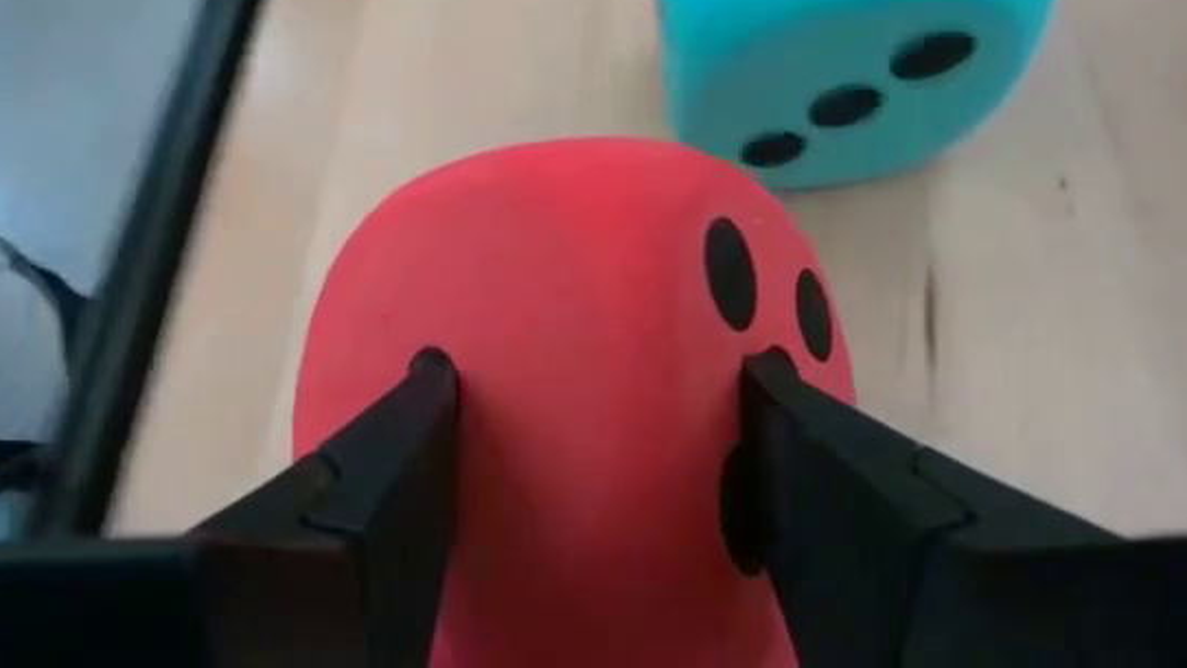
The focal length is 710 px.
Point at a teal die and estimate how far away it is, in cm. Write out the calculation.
Position in the image: (857, 1)
Opposite edges: (662, 35), (1043, 35)
Size in pixels = 1043 − 662 = 381 px
Physical size ≈ 8.1 cm
Depth = focal length × physical size ÷ size in pixels = 710 × 8.1 ÷ 381 = 15.1 cm
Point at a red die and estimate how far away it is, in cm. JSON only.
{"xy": [583, 318], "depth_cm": 9.1}
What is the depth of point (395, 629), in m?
0.070
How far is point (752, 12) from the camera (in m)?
0.149
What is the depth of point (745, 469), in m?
0.094
